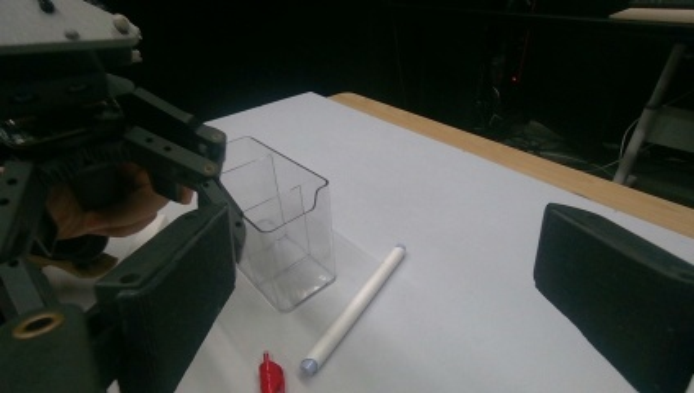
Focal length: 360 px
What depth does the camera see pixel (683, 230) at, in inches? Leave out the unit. 15.0
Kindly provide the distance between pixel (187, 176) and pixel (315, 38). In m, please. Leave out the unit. 1.354
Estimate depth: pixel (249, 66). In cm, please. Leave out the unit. 124.9
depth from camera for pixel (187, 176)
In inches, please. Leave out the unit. 7.0
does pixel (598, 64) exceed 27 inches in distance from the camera Yes.
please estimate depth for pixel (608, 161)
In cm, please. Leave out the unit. 172.7
